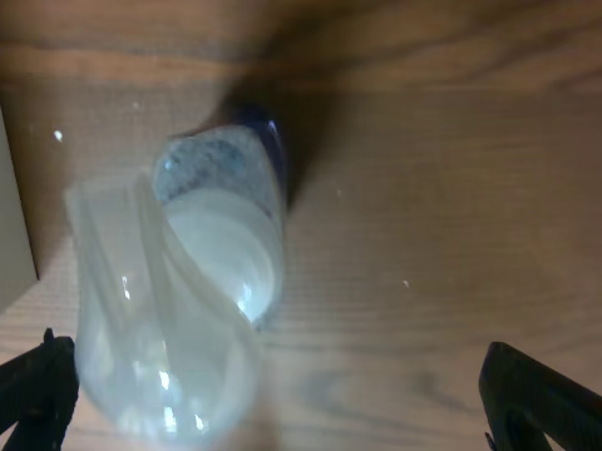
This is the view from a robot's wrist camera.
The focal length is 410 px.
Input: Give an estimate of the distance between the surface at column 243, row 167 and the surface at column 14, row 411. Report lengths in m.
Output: 0.087 metres
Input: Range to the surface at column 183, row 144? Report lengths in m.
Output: 0.129 metres
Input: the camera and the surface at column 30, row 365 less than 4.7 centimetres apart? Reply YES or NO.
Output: NO
